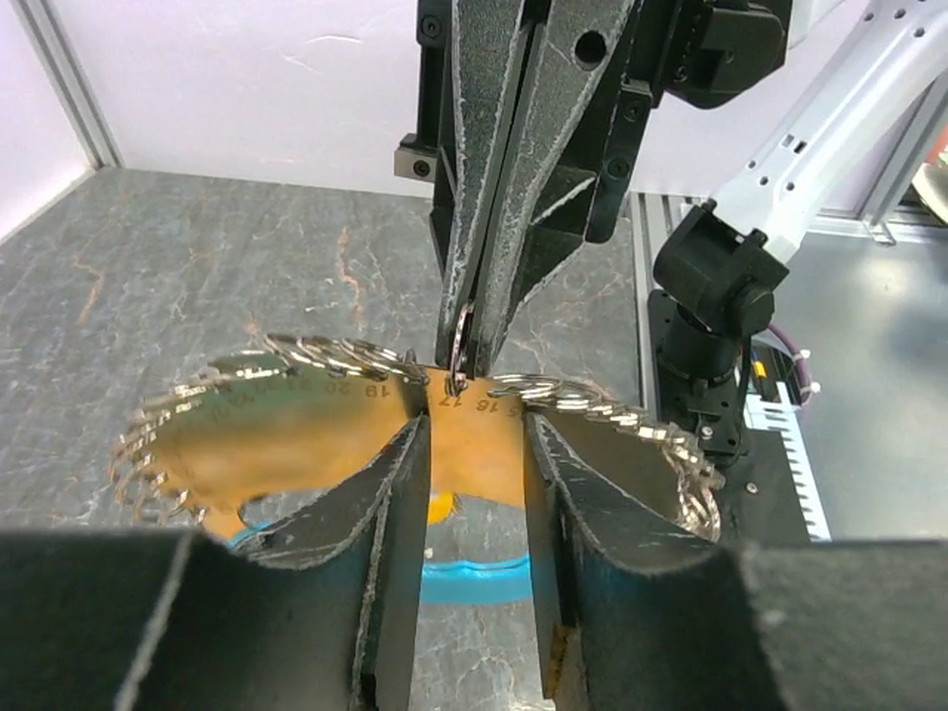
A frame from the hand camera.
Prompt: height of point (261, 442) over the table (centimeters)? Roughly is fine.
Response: About 25 cm

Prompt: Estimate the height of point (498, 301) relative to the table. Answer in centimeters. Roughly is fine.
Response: About 29 cm

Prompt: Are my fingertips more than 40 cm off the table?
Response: No

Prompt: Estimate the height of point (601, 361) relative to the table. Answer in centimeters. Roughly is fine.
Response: About 0 cm

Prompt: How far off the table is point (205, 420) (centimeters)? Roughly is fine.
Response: About 26 cm

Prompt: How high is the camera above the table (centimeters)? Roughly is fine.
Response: About 38 cm

